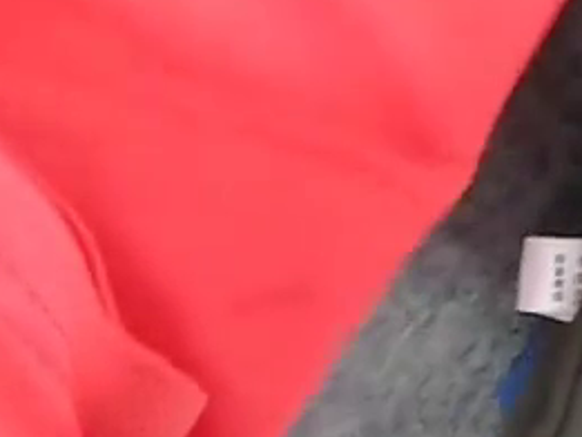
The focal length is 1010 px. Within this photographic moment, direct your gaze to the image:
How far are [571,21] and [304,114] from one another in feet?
0.18

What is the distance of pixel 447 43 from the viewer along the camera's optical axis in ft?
0.55

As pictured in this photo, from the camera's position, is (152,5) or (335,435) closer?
(152,5)

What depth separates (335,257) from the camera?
6.65 inches

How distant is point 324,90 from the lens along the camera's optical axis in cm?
17.0

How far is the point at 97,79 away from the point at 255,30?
0.03 meters

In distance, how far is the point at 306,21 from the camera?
167mm

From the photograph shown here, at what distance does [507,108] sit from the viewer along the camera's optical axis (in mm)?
199

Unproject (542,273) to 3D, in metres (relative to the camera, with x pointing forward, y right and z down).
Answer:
(0.178, 0.042, 0.010)

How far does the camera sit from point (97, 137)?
16.5cm

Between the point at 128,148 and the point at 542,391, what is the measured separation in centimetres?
8.1

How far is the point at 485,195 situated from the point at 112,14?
0.265 ft

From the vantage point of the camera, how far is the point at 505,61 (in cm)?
16.9

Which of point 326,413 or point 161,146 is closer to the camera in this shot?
point 161,146

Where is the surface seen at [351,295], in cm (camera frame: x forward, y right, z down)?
(16.9, 1.0, 1.3)

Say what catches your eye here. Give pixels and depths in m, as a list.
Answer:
- white label (558, 273): 0.175 m
- red shirt (30, 79): 0.164 m

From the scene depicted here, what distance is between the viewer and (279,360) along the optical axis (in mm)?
167
